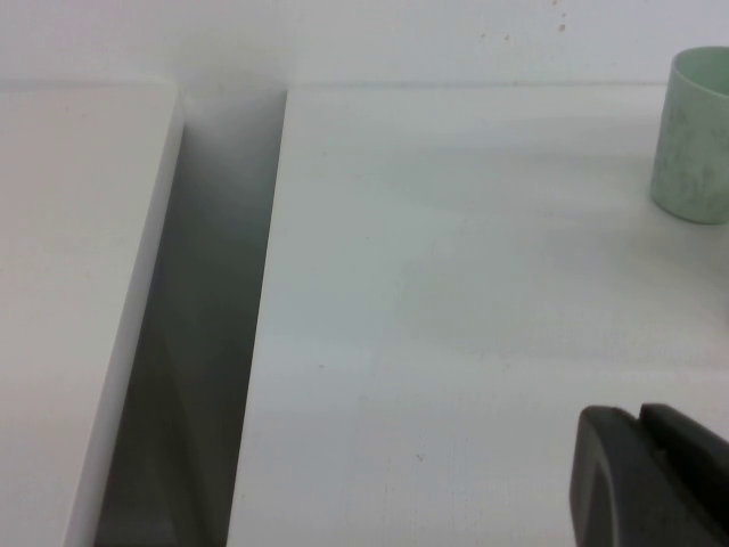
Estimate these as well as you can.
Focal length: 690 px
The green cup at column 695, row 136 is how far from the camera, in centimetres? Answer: Depth: 39.6 cm.
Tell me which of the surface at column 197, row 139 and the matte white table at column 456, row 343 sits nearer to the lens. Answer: I'd say the matte white table at column 456, row 343.
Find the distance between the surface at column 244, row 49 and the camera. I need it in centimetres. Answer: Around 57.1 cm.
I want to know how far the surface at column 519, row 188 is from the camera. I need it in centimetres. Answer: 46.5 cm, roughly.
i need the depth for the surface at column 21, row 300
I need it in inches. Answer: Depth: 15.0 in.
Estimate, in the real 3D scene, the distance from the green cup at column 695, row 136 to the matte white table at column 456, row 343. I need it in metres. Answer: I'd say 0.188 m.
